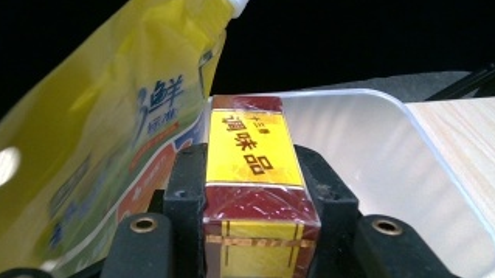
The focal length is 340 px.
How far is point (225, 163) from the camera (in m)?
0.086
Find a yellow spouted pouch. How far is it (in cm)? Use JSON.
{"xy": [72, 163], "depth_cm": 8.3}
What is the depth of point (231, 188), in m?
0.078
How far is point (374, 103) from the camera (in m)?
0.230
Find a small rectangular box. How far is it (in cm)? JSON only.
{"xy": [261, 221], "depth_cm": 7.0}
